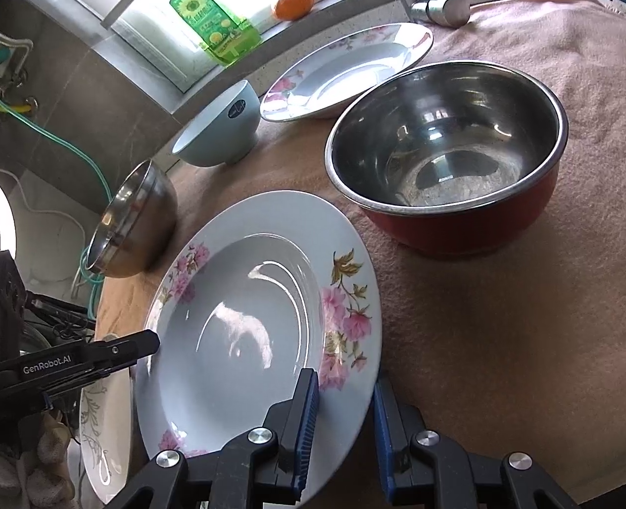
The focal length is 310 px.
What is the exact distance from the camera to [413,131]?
158mm

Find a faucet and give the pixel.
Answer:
(435,0)

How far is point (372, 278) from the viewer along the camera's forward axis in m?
0.126

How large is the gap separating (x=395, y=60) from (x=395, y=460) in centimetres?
31.7

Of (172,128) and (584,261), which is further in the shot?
(172,128)

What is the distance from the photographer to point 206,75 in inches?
21.11

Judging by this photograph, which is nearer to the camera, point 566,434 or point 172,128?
point 566,434

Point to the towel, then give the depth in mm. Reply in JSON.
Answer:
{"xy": [564, 302], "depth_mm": 98}

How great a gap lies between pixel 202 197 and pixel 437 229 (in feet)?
0.921

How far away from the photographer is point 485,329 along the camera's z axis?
0.371ft

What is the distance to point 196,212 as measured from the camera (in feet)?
1.022

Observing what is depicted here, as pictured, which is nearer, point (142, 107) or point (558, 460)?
point (558, 460)

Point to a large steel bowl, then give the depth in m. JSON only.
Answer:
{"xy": [139, 223], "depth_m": 0.268}

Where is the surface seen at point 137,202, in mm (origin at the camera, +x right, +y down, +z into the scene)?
(-171, -56, 262)

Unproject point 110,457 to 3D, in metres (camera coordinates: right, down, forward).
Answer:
(-0.238, 0.210, 0.229)

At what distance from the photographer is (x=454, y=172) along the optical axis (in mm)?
146

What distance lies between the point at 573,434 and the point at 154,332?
0.264 meters

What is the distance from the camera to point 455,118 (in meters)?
0.148

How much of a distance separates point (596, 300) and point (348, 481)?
14.2 centimetres

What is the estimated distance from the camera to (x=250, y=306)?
0.187m

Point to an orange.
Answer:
(295, 4)

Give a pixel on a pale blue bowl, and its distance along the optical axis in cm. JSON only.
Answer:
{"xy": [223, 134], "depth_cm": 26.9}
